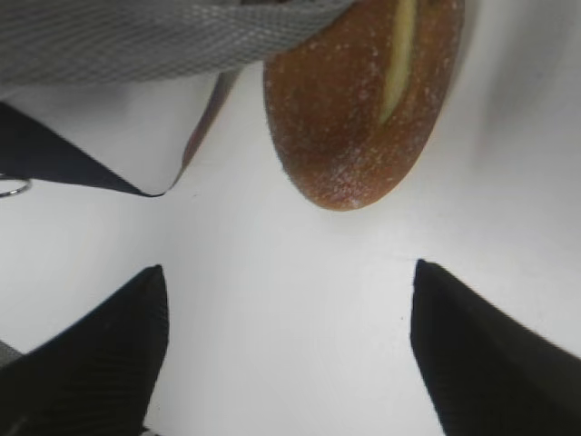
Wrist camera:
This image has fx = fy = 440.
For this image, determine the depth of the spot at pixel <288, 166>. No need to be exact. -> 6 in
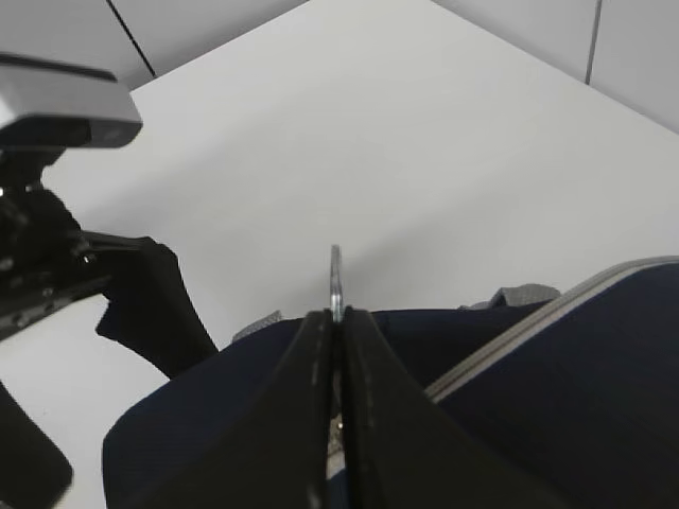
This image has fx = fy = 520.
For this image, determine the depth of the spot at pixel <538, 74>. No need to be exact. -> 22 in
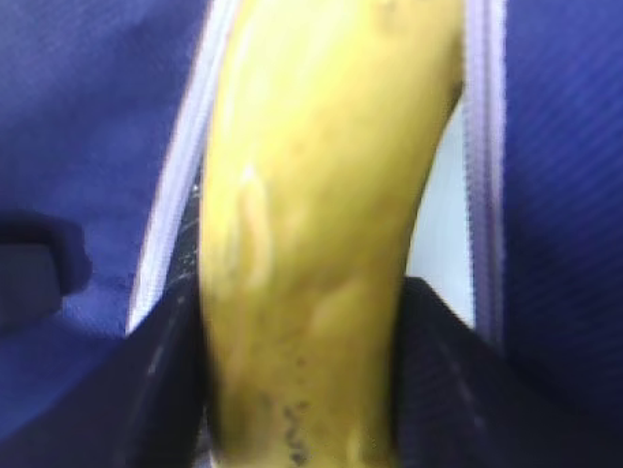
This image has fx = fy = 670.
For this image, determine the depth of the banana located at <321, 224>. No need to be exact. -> 3 in
